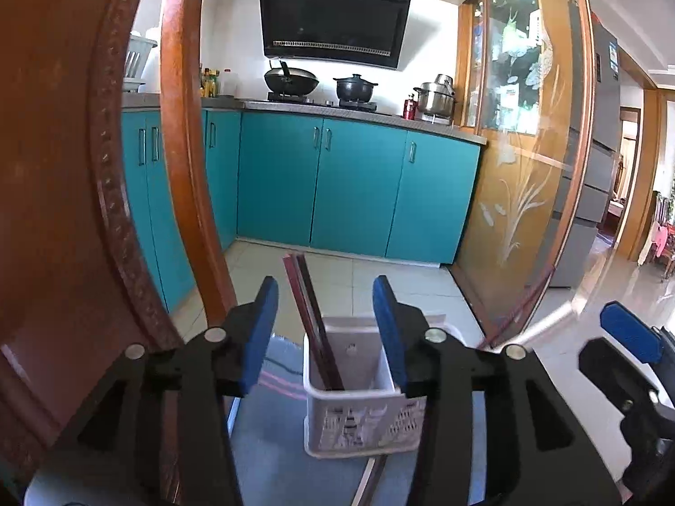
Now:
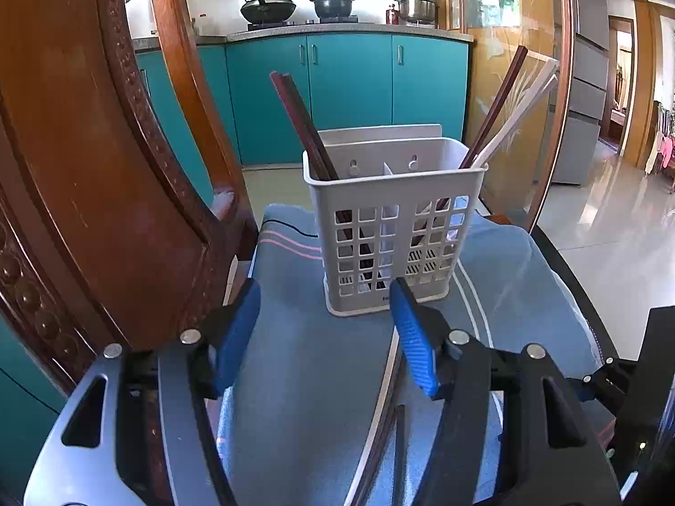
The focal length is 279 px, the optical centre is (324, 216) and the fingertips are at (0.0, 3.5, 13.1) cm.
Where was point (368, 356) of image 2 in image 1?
[335, 495]
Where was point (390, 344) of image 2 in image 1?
[357, 487]
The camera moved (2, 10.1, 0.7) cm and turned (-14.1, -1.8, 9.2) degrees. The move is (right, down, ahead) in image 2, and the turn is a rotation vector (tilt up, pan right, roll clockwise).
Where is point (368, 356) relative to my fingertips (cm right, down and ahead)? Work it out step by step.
Same point in image 1: (335, 495)
Lens distortion: too large to triangulate
Depth ≈ 22.5 cm
Right of the camera ≈ 3.9 cm
Down from the camera ≈ 12.5 cm
From the fingertips = (right, down, depth) - fingertips = (3.9, 12.5, 22.5) - (0.0, 3.5, 13.1) = (3.9, 9.0, 9.4) cm
Is that point where the fingertips would close? no
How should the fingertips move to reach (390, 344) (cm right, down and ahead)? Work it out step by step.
Same point in image 1: (357, 487)
Lens distortion: too large to triangulate
Depth ≈ 23.2 cm
Right of the camera ≈ 6.1 cm
Down from the camera ≈ 11.8 cm
From the fingertips = (right, down, depth) - fingertips = (6.1, 11.8, 23.2) - (0.0, 3.5, 13.1) = (6.1, 8.3, 10.1) cm
Is that point where the fingertips would close? no
